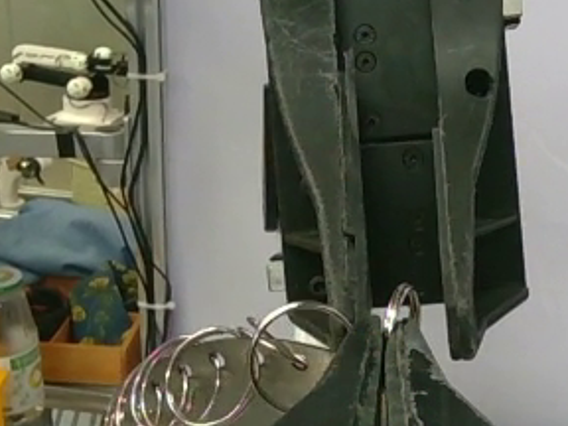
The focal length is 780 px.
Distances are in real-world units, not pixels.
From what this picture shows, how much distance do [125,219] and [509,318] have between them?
1.440 feet

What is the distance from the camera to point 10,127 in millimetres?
854

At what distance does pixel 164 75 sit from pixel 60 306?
0.350m

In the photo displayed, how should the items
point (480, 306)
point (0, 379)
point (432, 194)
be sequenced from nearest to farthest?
point (480, 306), point (432, 194), point (0, 379)

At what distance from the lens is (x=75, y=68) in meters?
1.925

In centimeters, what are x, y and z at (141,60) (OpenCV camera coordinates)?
(-14.1, -15.3, 80.7)

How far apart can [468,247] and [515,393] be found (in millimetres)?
757

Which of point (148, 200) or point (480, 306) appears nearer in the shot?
point (480, 306)

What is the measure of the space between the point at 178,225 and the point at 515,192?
69.1 cm

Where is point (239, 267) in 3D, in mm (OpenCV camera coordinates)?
(-47, 62, 883)

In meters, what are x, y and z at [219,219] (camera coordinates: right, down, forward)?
(-0.068, 0.008, 0.868)

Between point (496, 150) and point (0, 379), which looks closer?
point (496, 150)

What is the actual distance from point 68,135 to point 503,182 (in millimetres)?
696

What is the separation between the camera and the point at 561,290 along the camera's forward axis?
0.813 m

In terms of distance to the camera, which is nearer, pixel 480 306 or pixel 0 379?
pixel 480 306

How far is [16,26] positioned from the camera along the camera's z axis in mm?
2478

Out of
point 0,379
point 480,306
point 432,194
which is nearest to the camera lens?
point 480,306

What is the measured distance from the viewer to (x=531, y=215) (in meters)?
0.792

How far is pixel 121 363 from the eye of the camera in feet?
3.044

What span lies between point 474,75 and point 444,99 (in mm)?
13

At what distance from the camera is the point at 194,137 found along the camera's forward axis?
83.9 centimetres

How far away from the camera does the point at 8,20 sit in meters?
2.482

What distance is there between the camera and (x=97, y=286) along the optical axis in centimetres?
101.9
